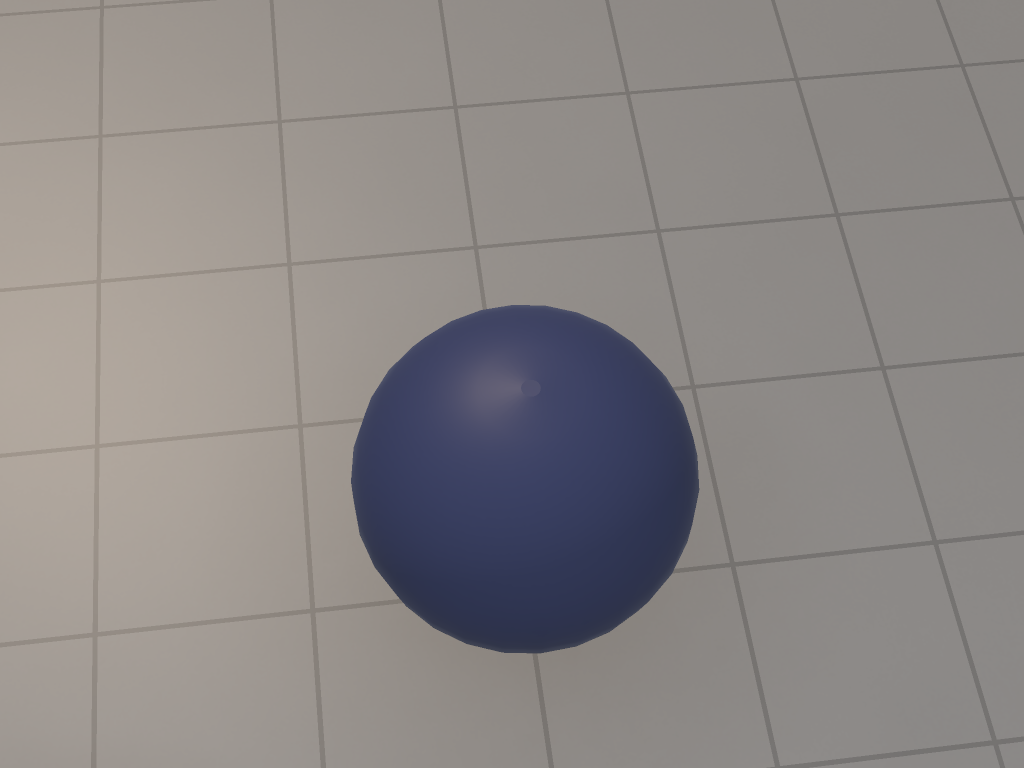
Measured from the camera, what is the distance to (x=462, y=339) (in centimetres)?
24.0

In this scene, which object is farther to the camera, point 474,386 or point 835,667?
point 835,667

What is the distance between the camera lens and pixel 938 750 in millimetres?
261

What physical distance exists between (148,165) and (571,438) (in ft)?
0.453

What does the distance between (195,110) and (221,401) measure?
0.241 feet

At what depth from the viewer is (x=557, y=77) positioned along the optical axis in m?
0.338

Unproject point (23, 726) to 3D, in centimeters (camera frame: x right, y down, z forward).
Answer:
(-8.2, 5.7, 26.0)

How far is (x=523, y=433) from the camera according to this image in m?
0.227

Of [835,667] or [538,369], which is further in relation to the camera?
[835,667]

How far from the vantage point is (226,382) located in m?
0.296

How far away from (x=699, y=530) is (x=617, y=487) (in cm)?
5.7

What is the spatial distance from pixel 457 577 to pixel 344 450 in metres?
0.064

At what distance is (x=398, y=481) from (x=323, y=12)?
0.152m

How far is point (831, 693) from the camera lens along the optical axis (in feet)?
0.873

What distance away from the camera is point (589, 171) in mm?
325

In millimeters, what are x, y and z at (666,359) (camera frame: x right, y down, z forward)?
(30, -5, 301)

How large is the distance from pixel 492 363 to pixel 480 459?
0.016 meters

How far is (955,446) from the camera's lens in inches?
11.51

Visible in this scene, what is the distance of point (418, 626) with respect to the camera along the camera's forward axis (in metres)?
0.271

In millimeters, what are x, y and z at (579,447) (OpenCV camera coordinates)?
(10, 9, 228)

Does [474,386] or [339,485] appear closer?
[474,386]
